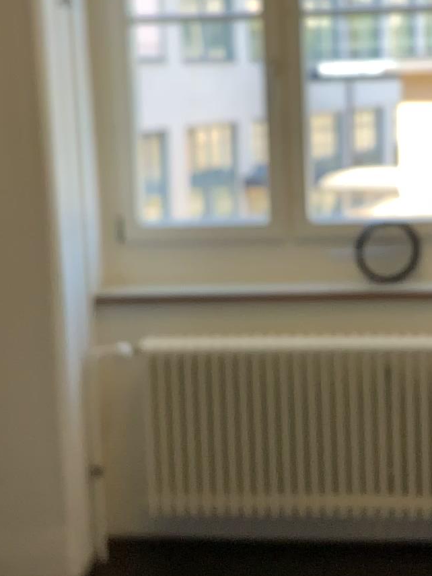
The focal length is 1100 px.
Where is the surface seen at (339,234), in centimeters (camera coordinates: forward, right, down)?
(388, 44, -19)

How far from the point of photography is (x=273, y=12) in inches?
147

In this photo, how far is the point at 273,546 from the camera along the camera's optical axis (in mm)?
3822

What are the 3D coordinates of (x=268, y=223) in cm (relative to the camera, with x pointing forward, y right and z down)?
(391, 19, -23)

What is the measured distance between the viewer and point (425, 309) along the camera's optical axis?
3.70 m

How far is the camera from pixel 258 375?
3.68 meters

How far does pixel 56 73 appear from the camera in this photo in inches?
143

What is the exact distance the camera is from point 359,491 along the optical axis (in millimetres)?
3718

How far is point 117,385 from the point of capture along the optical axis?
12.4 feet

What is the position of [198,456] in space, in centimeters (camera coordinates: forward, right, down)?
(379, -6, 57)

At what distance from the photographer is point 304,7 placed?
371cm

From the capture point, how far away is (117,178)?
12.9 ft
